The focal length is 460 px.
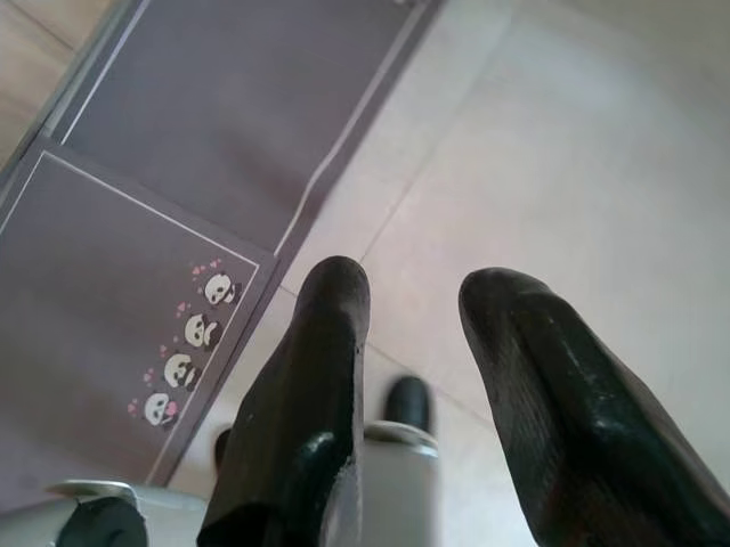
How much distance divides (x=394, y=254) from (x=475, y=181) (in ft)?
0.545

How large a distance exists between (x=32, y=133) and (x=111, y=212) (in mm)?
186

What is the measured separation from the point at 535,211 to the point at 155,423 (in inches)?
25.71

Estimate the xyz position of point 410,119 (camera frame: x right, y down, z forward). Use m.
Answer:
(0.069, -0.225, 0.727)

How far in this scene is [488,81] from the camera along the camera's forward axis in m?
0.723

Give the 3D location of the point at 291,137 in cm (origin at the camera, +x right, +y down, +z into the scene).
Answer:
(-12.0, -20.0, 74.0)

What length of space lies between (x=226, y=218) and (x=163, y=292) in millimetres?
151

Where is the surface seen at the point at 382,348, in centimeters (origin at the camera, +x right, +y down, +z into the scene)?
(2.4, 12.6, 68.3)

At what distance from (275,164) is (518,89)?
0.397m

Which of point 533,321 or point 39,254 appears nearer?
point 533,321

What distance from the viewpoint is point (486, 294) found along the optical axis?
8.9cm

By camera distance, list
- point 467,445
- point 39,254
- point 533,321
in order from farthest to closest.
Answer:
1. point 39,254
2. point 467,445
3. point 533,321

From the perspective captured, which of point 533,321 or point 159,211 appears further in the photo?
point 159,211

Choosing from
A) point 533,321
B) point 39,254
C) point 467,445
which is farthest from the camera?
point 39,254

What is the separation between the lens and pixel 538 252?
68.3 centimetres

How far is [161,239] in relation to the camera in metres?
0.733

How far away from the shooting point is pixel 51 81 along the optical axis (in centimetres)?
73.8

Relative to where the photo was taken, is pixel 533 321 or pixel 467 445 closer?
pixel 533 321

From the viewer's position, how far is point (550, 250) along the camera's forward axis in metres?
0.682

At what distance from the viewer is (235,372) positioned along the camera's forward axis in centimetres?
69.2

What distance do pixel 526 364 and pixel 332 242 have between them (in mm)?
649

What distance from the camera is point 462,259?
0.692 meters

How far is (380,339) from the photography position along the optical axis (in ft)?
2.249
